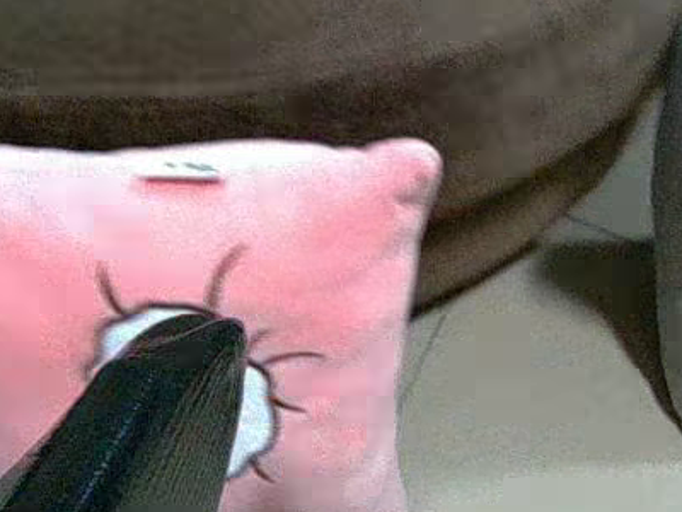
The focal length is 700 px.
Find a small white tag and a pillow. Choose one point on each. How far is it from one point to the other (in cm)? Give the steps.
Small white tag: pixel (169, 168), depth ≈ 24.8 cm
Pillow: pixel (24, 261), depth ≈ 24.8 cm
Gap across the image ≈ 6.2 cm
Depth gap = 24.8 - 24.8 = 0.0 cm
Total distance = √(gap across the image² + depth gap²) = √(6.2² + 0.0²) = 6.2 cm
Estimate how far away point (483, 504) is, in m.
0.535
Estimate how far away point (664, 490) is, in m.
0.540
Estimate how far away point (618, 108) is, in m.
0.405
